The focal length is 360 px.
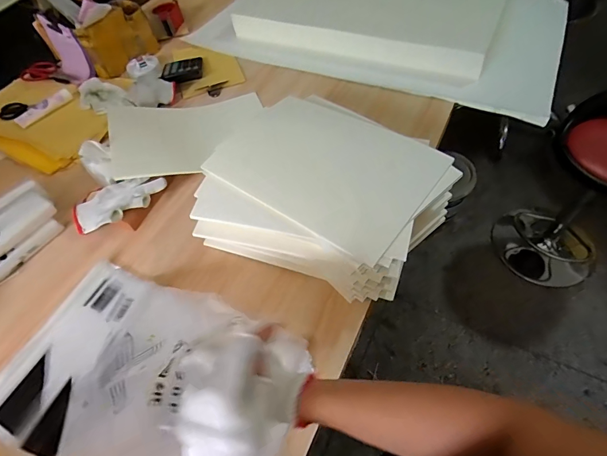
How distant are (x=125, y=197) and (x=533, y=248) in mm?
1364

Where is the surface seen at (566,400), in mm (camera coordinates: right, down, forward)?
(865, 567, 1197)

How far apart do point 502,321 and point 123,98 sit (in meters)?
1.439

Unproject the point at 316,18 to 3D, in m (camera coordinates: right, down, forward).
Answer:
(0.044, -0.678, 1.180)

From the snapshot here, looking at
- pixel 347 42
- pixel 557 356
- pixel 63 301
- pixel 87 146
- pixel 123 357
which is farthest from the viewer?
pixel 557 356

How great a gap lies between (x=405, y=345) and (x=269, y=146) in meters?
0.981

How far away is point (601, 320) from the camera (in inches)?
49.93

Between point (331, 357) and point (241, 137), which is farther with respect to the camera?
point (241, 137)

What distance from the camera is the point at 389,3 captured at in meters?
1.061

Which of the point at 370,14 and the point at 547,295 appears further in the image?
the point at 547,295

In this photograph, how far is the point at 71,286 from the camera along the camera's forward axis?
68.5 cm

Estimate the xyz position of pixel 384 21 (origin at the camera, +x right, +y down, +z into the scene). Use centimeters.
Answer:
(23.8, -60.5, 106.7)

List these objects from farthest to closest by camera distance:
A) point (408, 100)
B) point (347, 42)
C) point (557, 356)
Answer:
point (557, 356) > point (347, 42) > point (408, 100)

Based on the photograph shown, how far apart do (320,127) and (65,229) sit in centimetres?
56.8

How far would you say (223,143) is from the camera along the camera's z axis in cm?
68.7

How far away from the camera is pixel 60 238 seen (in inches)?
29.51

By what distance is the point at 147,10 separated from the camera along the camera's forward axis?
1.148 m

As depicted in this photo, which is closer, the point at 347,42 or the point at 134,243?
the point at 134,243

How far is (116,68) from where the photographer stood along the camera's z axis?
3.437ft

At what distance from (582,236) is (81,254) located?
159.3cm

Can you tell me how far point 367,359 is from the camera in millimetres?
1319

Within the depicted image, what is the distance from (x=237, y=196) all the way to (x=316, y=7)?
2.902 ft

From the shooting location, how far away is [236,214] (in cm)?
62.2
